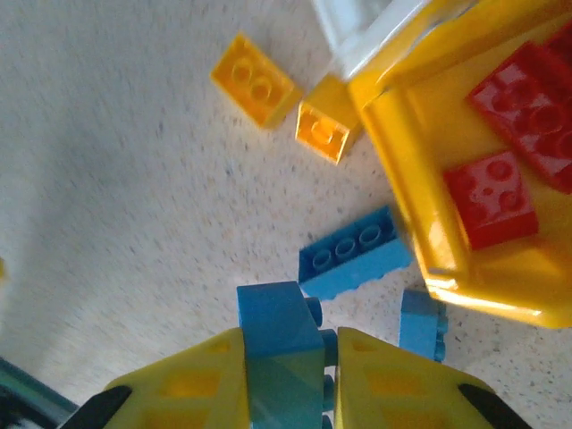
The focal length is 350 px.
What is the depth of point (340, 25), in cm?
16.2
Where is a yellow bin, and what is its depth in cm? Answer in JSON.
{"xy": [402, 171], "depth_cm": 16.7}
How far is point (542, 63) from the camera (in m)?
0.151
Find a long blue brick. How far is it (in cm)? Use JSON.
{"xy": [353, 255], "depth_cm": 19.7}
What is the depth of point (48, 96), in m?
0.292
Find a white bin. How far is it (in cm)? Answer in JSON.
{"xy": [366, 21], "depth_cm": 15.4}
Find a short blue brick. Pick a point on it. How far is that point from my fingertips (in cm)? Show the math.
Where the fingertips would meet: pixel (292, 348), depth ~ 9.3 cm
Short blue brick: pixel (422, 323), depth ~ 18.7 cm
Ahead = object depth - fingertip depth = 18.7 - 9.3 = 9.4 cm
Right of the fingertips ~ 7.1 cm
Down from the fingertips ~ 2.2 cm
Straight-line distance = sqrt(ahead**2 + right**2 + down**2) = sqrt(9.4**2 + 7.1**2 + 2.2**2) = 12.0 cm
